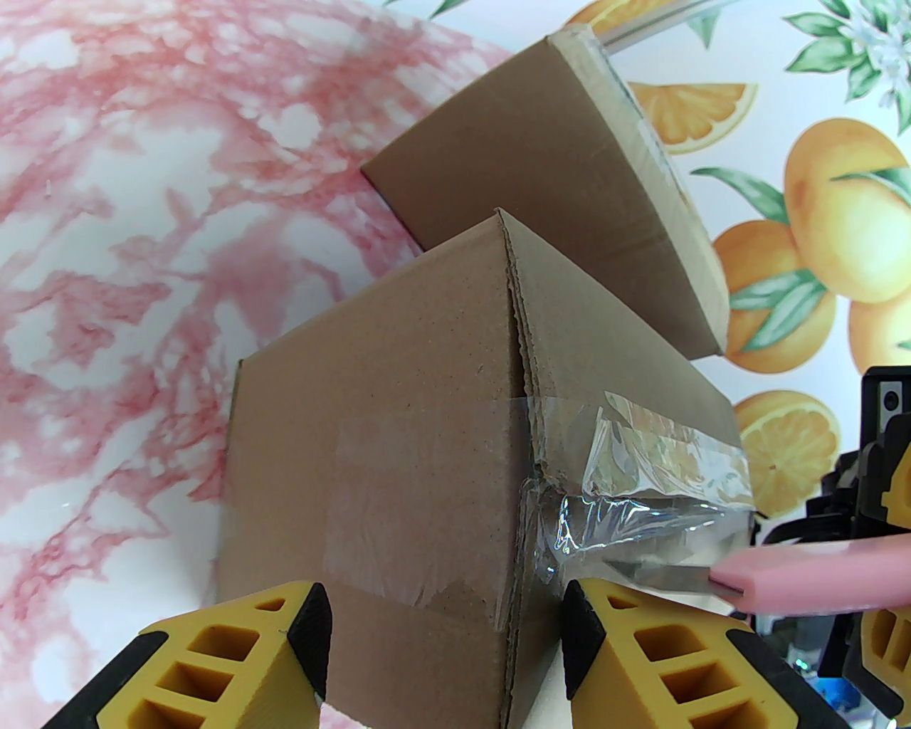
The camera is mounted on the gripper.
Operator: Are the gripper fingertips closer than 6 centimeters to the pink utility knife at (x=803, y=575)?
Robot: No.
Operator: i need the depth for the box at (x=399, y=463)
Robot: 11.7 centimeters.
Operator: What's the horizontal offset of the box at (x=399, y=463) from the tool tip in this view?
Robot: Left 0.4 centimeters.
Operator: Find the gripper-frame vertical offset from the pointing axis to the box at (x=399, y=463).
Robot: Up 0.8 centimeters.
